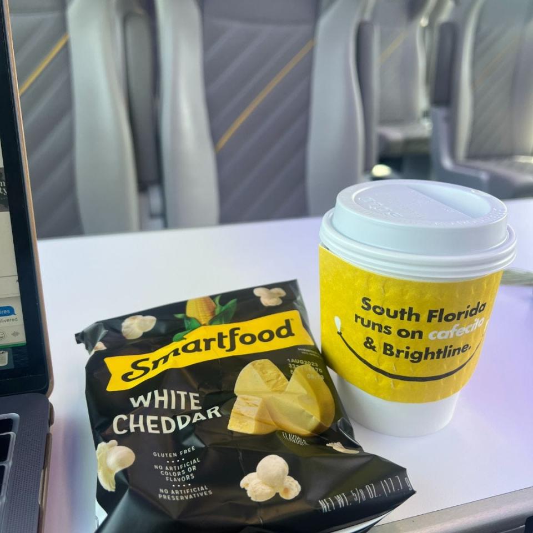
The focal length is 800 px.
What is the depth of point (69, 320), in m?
0.530
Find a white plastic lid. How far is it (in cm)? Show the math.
Location: (420, 229)
Endpoints: (322, 222), (515, 239)
Size in the image = √((515 - 322)² + (239 - 222)²) = 194 px
Real size ≈ 8.8 cm
Distance = focal length · real size / size in the image = 800 · 8.8 / 194 = 36.3 cm
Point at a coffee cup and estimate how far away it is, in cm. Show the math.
Location: (408, 297)
Endpoints: (386, 432), (428, 181)
Size in the image = √((428 - 386)² + (432 - 181)²) = 254 px
Real size ≈ 12.0 cm
Distance = focal length · real size / size in the image = 800 · 12.0 / 254 = 37.8 cm
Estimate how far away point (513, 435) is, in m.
0.415
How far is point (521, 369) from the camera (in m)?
0.471
